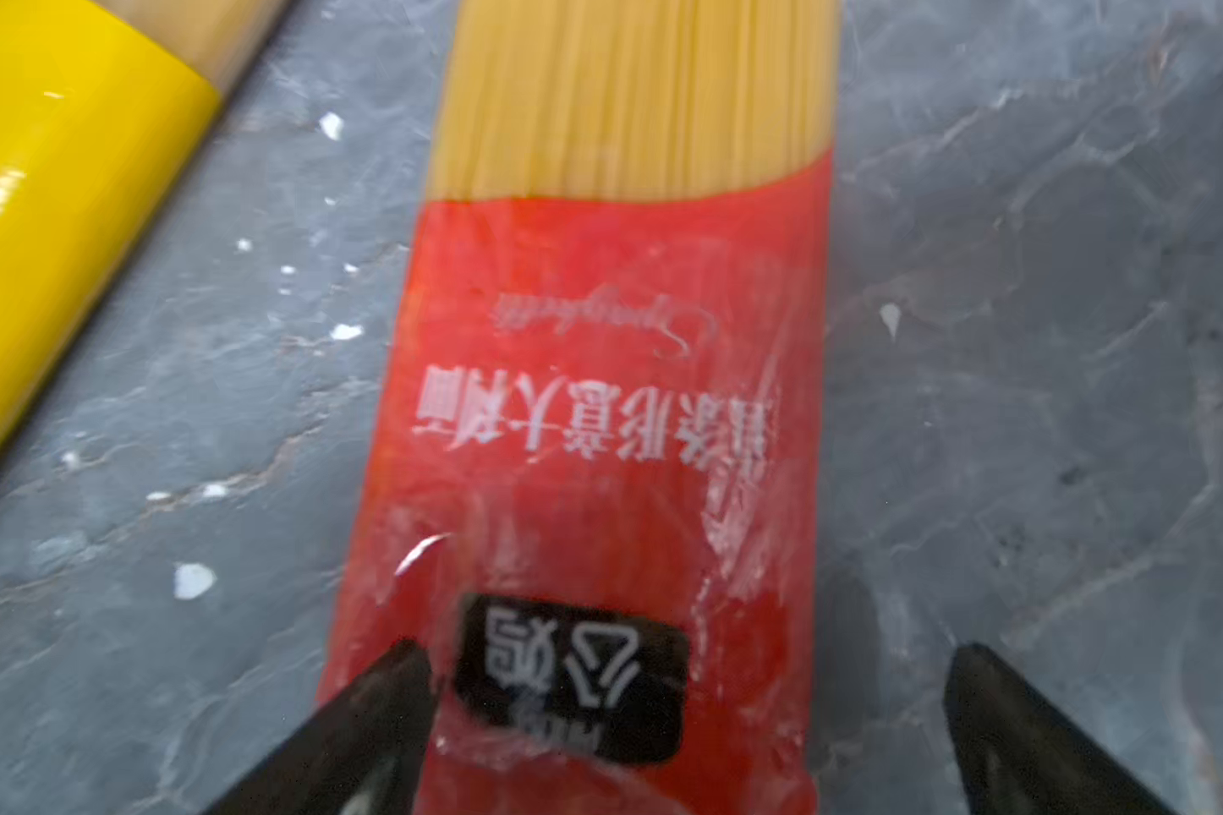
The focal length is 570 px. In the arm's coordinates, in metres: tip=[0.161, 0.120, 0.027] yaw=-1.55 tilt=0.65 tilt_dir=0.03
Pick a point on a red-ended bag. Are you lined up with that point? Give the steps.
Red-ended bag: at (584, 544)
Spot straight below the gripper: (687, 666)
Gap right in the picture ≈ -0.017 m
Gap up in the picture ≈ 0.019 m
Picture right, in the arm's axes = (cos(yaw), sin(yaw)) = (cos(-1.55), sin(-1.55)) = (0.021, -1.000)
Picture up, in the arm's axes = (-sin(yaw), cos(yaw)) = (1.000, 0.021)
Move = gap right × picture right + gap up × picture up = -0.017 × (0.021, -1.000) + 0.019 × (1.000, 0.021) = (0.019, 0.017) m
New position = tip + move = (0.161, 0.120) + (0.019, 0.017) = (0.180, 0.137) m
Distance to move = √(0.019² + 0.017²) = 0.025 m
Lined up (within 0.02 m)? 0.025 ≥ 0.02, so no
